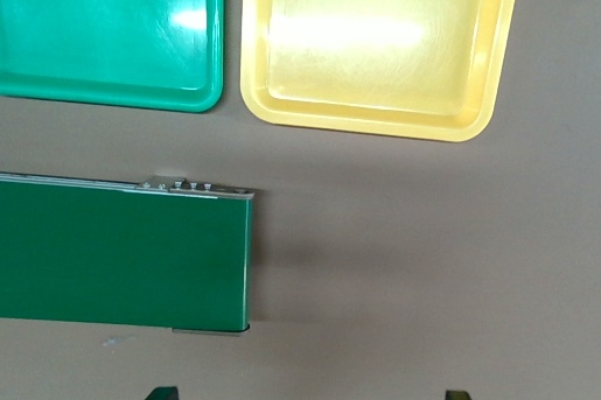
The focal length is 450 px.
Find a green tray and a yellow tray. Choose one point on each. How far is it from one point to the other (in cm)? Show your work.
Green tray: at (116, 30), depth ≈ 45.7 cm
Yellow tray: at (362, 43), depth ≈ 47.3 cm
Gap across the image ≈ 25.2 cm
Depth gap = 47.3 − 45.7 = 1.6 cm
Total distance = √(gap across the image² + depth gap²) = √(25.2² + 1.6²) = 25.3 cm
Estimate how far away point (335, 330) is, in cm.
57.9
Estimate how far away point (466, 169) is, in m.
0.521
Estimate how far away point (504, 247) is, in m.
0.555
